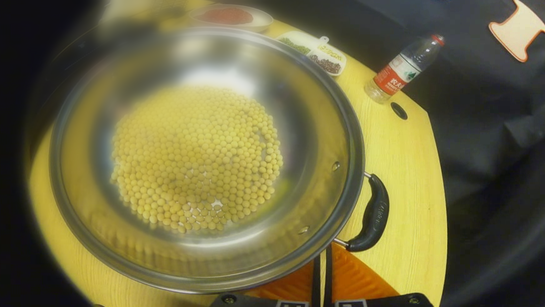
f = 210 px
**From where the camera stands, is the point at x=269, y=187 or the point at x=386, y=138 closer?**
point at x=269, y=187

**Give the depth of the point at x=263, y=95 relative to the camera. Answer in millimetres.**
229

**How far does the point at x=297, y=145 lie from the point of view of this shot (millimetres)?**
202

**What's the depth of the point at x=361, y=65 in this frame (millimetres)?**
473

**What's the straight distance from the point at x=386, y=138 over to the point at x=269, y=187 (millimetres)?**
248

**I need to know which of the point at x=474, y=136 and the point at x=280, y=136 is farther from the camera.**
point at x=474, y=136

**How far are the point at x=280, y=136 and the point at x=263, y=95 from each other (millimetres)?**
64

